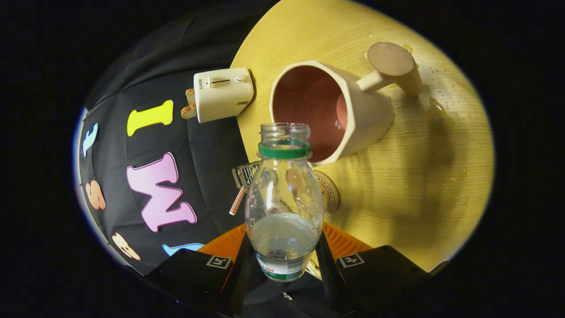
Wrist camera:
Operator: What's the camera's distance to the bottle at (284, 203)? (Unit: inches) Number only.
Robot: 3.4
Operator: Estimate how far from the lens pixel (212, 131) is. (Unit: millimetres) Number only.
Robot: 588
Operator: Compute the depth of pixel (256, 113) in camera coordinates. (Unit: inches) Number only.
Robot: 15.3
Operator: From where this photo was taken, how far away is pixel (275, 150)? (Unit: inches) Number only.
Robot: 3.3
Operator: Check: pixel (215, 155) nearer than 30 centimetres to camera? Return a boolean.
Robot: False
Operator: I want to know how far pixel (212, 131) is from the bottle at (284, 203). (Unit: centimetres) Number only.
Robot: 63.7
